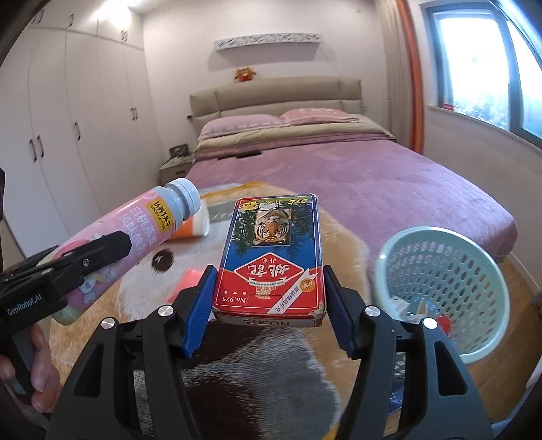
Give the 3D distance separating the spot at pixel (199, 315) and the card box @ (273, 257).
53 mm
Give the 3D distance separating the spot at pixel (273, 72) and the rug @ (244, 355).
2451 mm
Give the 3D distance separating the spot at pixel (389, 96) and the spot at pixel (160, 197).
2846 mm
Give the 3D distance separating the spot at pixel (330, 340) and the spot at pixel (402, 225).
573 mm
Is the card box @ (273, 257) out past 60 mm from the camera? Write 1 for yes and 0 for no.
1
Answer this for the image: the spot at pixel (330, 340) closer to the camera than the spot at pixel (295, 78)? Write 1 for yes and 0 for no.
1
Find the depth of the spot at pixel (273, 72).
1883 mm
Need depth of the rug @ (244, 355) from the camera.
179 mm
